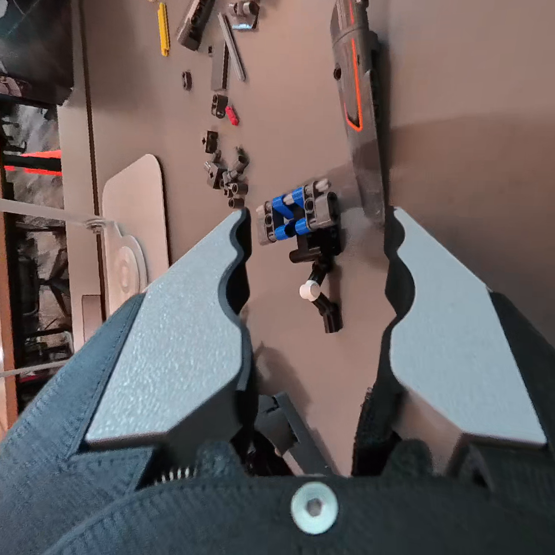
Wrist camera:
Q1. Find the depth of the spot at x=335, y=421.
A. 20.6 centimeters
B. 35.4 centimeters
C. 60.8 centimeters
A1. A. 20.6 centimeters

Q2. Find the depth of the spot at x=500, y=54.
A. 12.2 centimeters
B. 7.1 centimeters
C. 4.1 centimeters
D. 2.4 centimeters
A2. A. 12.2 centimeters

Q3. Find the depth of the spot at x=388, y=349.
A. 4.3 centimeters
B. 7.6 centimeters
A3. B. 7.6 centimeters

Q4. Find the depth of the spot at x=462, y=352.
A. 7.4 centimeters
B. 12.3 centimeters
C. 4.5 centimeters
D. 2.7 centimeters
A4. A. 7.4 centimeters

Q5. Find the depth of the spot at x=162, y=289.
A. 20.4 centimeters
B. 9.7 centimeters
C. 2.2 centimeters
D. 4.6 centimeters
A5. B. 9.7 centimeters

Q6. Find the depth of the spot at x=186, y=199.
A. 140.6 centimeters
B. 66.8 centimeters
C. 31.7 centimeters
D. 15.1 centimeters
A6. C. 31.7 centimeters

